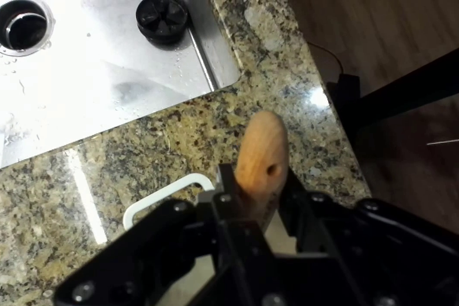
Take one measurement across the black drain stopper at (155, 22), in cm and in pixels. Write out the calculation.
Physical size: about 8.1 cm
Edge pixels: (137, 22), (187, 22)
Size in the image = 187 - 137 = 50 px
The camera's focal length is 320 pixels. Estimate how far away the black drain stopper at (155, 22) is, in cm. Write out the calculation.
Depth = focal length * physical size / size in the image = 320 * 8.1 / 50 = 51.8 cm
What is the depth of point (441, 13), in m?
1.35
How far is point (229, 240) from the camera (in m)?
0.09
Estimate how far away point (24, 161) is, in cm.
35.7
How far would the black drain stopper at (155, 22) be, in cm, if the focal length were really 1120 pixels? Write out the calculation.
Depth = focal length * physical size / size in the image = 1120 * 8.1 / 50 = 181.4 cm
